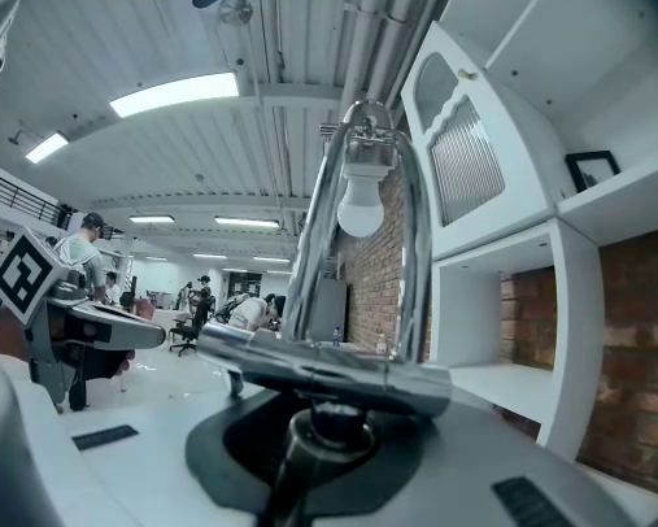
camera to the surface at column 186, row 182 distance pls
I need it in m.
The depth is 2.61 metres.
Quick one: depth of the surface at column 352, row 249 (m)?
It's roughly 2.58 metres from the lens.
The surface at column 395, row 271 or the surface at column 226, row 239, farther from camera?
The surface at column 226, row 239 is the farther one.
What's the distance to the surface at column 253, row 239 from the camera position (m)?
About 3.56 metres.
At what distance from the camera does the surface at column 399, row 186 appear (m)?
About 1.32 metres.
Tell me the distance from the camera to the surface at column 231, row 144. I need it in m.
Depth: 1.99 metres.
